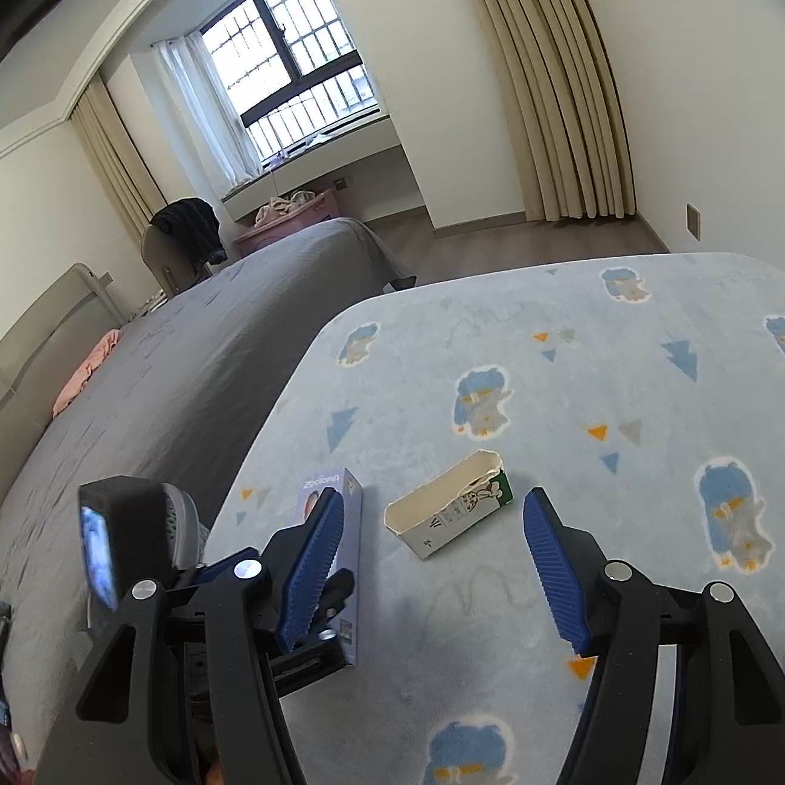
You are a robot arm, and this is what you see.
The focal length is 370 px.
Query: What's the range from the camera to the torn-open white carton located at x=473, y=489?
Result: 234 millimetres
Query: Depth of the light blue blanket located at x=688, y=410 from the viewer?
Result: 251 millimetres
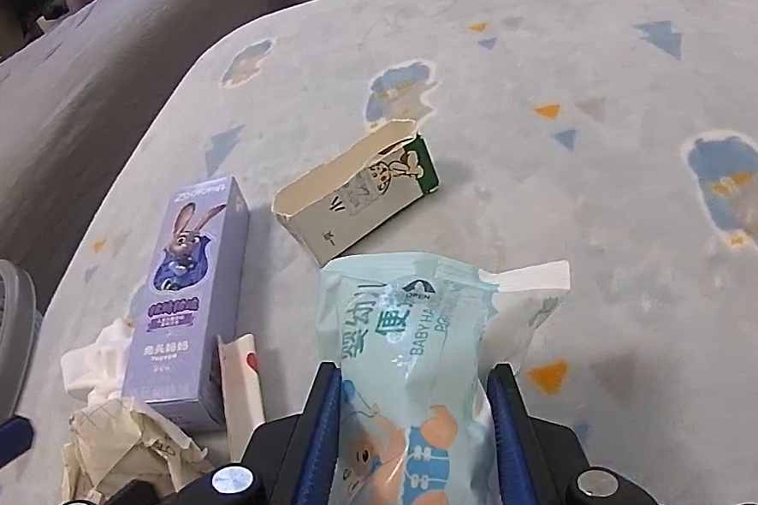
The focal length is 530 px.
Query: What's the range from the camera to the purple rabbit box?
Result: 246 millimetres
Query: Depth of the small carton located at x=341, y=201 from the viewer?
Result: 263 millimetres
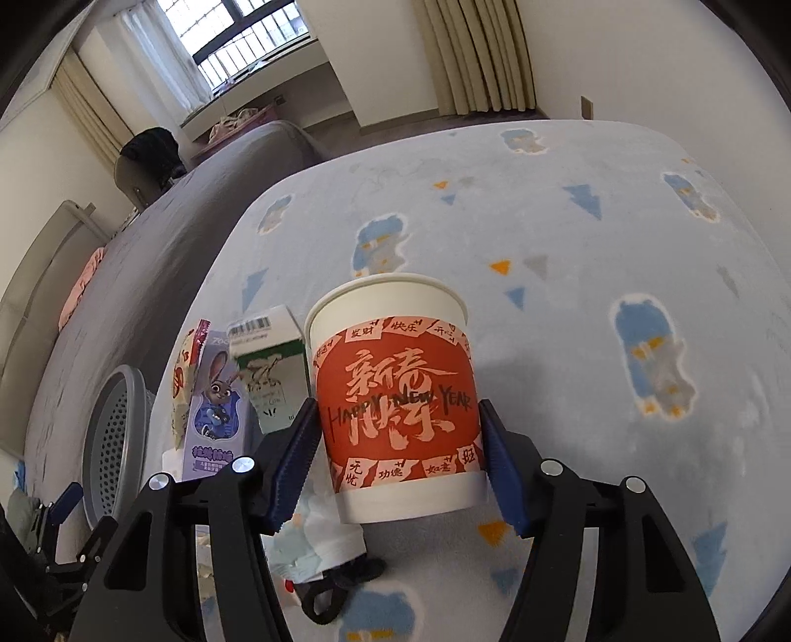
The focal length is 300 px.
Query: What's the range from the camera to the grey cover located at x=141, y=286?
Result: 456 millimetres
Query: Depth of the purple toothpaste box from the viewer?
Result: 171 millimetres
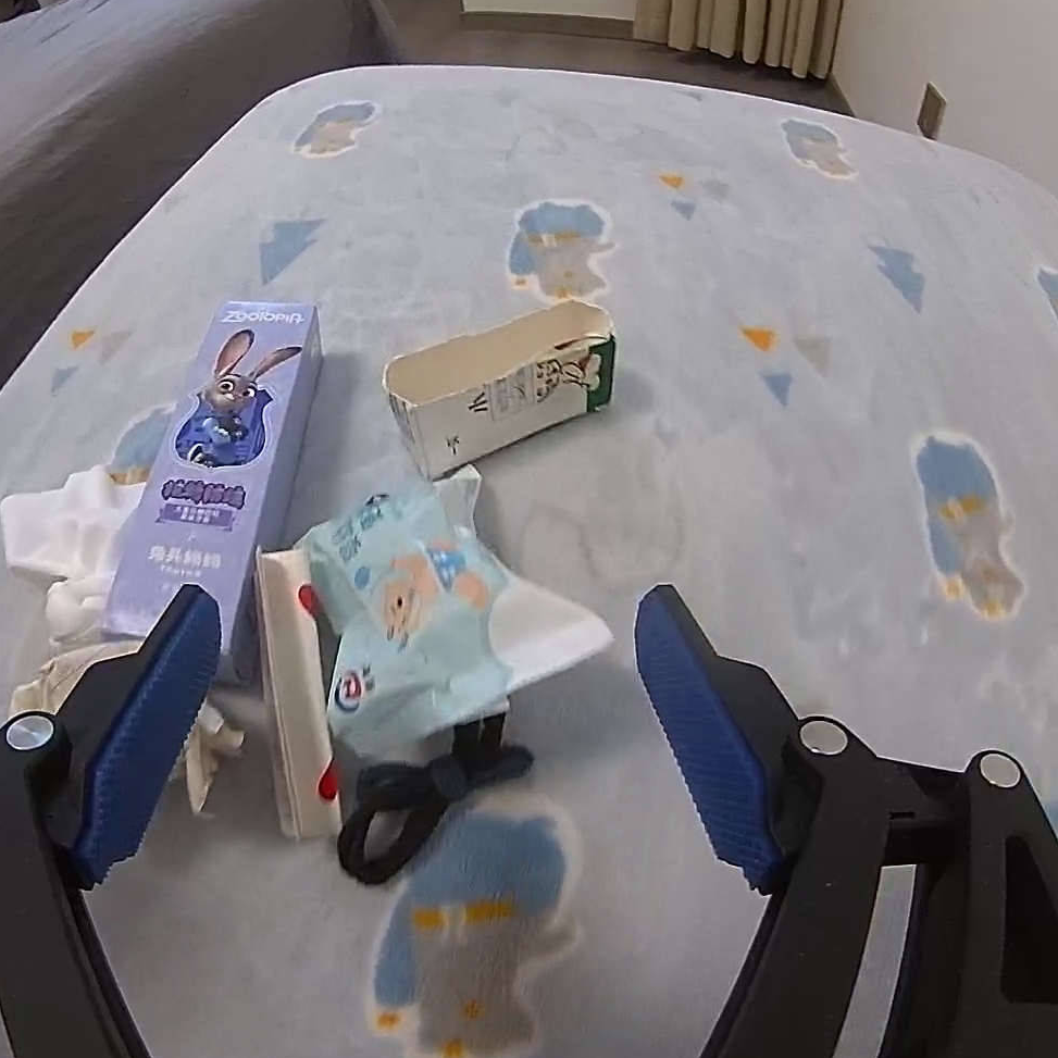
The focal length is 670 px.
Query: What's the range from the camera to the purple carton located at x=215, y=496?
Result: 214 millimetres
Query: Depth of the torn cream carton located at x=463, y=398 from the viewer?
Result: 229 millimetres
